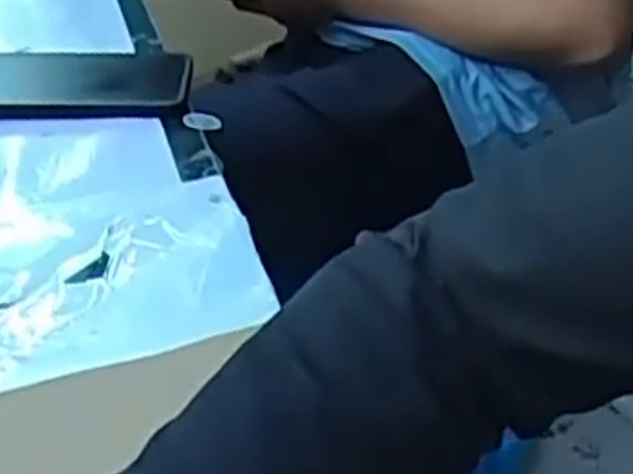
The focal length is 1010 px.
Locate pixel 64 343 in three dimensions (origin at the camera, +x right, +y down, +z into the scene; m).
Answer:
(-0.132, 0.055, 0.540)

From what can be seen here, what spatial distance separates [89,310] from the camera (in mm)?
558

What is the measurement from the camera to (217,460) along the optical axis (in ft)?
0.998

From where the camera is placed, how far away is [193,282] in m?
0.565

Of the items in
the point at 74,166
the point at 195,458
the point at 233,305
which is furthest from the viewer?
the point at 74,166

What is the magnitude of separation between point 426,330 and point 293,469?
63 mm

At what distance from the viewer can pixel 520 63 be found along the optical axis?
3.039 ft

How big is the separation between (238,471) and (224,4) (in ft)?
2.591

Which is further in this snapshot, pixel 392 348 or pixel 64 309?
pixel 64 309

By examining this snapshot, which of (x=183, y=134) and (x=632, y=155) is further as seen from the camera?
(x=183, y=134)

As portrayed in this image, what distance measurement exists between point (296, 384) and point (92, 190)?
362mm

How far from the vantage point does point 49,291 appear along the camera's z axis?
0.577 meters

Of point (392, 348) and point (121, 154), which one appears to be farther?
point (121, 154)

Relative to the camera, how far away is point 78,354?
1.741ft

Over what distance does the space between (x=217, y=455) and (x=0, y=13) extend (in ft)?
2.221

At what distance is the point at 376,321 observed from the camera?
335mm

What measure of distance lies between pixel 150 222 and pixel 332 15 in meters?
0.445

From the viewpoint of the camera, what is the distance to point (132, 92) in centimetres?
72.9

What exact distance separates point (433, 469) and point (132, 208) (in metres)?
0.342

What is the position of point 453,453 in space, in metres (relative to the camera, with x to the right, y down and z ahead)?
(0.047, 0.075, 0.351)

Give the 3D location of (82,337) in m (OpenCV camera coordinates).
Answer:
(-0.123, 0.053, 0.543)

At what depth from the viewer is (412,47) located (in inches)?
35.76

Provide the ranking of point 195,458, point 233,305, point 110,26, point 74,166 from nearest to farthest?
point 195,458
point 233,305
point 74,166
point 110,26
